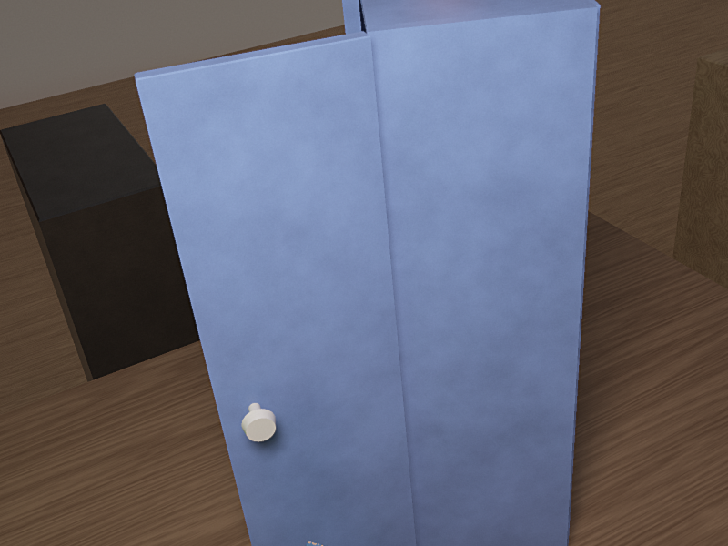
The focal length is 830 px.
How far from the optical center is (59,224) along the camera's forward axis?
1547 mm

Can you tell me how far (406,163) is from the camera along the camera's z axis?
61.3 cm

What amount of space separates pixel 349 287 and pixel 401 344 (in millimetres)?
84

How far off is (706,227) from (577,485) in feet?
5.119

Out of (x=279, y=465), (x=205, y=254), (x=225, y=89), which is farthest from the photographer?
(x=279, y=465)

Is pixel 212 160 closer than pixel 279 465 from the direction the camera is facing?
Yes

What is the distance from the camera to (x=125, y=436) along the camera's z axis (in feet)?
3.578

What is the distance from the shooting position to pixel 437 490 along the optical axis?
0.799m

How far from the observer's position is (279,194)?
59.2cm

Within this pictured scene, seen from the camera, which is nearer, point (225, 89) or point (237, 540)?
point (225, 89)

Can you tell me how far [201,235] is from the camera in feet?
1.936

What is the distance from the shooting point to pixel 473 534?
32.91 inches

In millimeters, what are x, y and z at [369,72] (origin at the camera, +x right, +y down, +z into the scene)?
(3, -137, 566)

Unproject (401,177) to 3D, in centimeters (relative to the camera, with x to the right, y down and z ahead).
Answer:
(2.8, -7.1, 62.0)

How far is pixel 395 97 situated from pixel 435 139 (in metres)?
0.044

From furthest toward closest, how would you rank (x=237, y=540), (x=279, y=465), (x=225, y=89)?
(x=237, y=540)
(x=279, y=465)
(x=225, y=89)

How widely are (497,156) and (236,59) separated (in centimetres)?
20.4

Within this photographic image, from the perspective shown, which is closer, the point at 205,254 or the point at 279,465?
the point at 205,254

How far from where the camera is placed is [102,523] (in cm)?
96.8

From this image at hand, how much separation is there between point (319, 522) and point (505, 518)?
190 mm

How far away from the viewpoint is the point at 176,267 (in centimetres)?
170.3

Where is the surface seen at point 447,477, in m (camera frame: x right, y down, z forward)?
(0.079, 0.195, 0.790)

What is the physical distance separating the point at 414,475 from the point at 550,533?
6.58 inches
